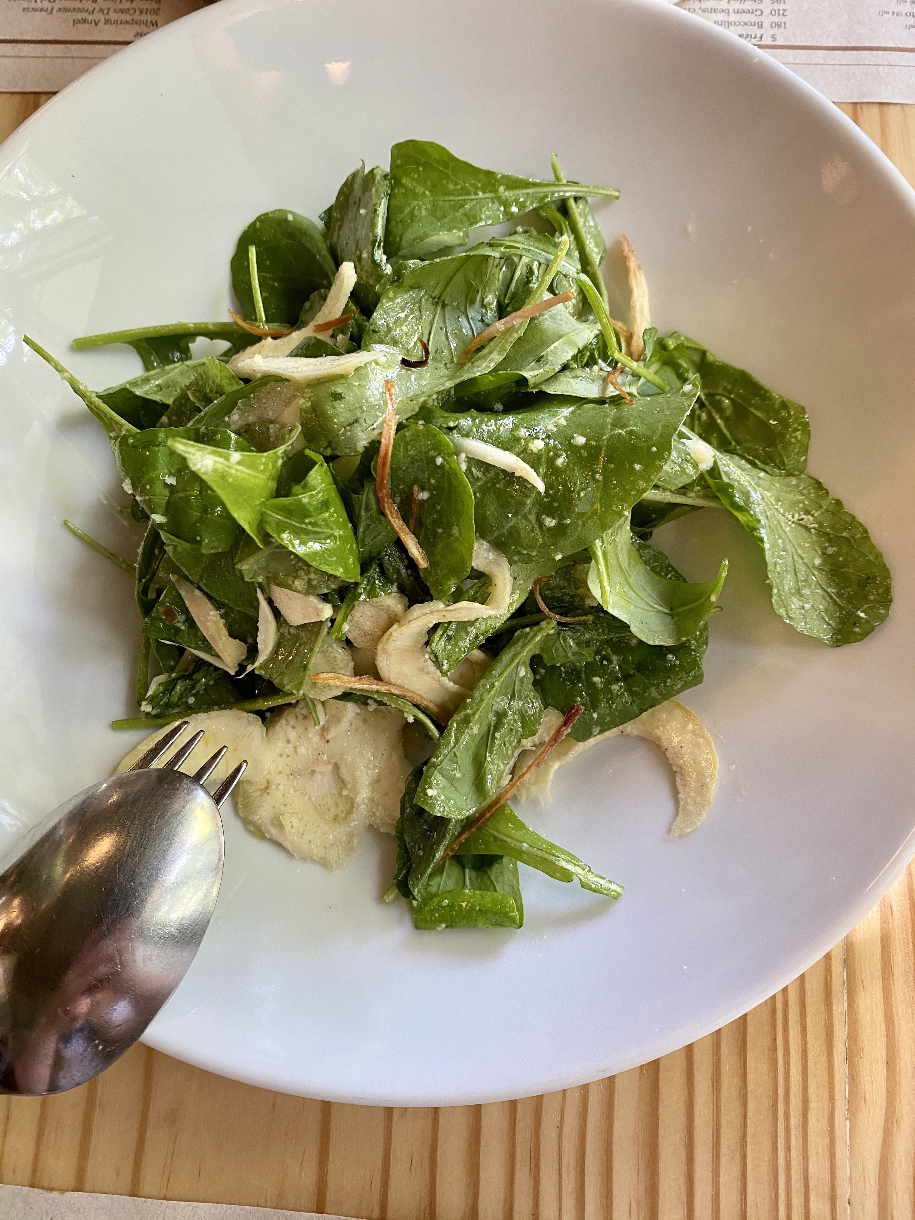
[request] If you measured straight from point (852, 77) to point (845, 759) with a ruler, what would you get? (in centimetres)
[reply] 20.4 centimetres
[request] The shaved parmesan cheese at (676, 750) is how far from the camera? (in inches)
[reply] 10.3 inches
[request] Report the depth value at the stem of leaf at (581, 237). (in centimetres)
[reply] 27.1 centimetres
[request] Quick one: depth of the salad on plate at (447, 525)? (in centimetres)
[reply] 23.6 centimetres
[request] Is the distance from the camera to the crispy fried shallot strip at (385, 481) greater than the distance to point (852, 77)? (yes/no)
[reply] no
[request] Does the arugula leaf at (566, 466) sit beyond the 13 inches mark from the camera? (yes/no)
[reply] no
